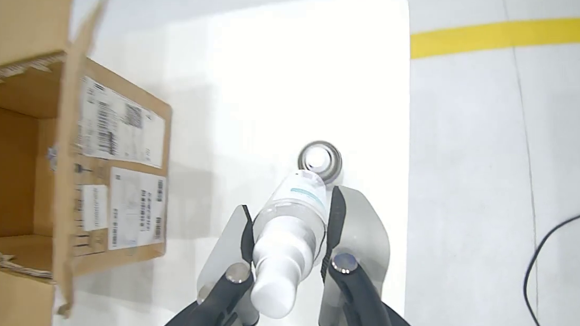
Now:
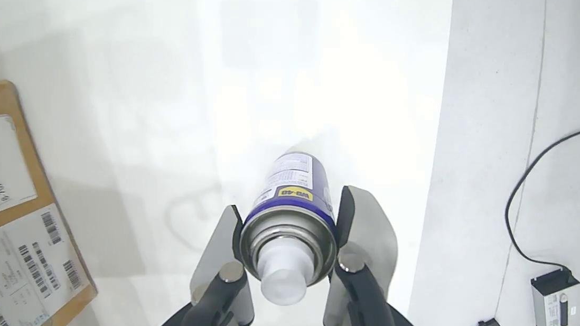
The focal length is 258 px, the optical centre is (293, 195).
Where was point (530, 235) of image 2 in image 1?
[555, 321]
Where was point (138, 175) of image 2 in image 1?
[225, 161]
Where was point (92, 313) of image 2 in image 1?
[152, 271]
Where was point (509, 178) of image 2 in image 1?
[520, 256]
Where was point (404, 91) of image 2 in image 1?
[385, 117]
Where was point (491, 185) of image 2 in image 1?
[504, 262]
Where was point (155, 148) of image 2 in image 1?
[241, 145]
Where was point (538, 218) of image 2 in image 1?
[559, 301]
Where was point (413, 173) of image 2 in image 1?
[394, 165]
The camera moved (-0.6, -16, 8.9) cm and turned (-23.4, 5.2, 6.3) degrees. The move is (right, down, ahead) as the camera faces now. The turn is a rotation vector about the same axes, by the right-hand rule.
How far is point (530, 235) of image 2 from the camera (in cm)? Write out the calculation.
Same point in image 1: (555, 321)
Lens distortion: too large to triangulate
Depth ≈ 77.0 cm
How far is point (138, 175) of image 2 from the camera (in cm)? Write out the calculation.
Same point in image 1: (225, 161)
Lens distortion: small
Without the rotation = (225, 161) rotated by (23.4, -5.2, -6.3) degrees = (176, 49)
Disparity in y = 49 - 175 = -126 px
Pixels from centre = 49 - 195 = -146 px
Depth = (focal length · move down - pixels from centre · move ahead) / disparity = (258 · (-16) - (-146) · 8.9) / (-126) = (-4128 - (-1299.4)) / (-126) = -2828.6 / (-126) = 22.4 cm
